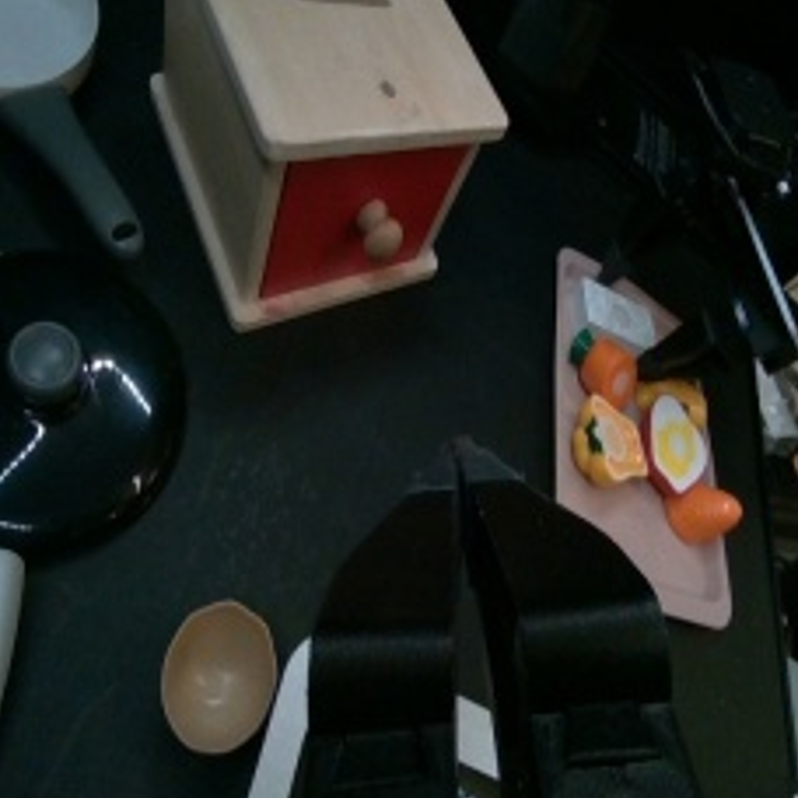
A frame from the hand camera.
The black pot at (68, 404) and the small wooden bowl at (225, 673) are one hundred seven millimetres apart.
The estimated depth of the small wooden bowl from the camera is two hundred nineteen millimetres.
Edge to edge, the small wooden bowl spans forty-two millimetres.
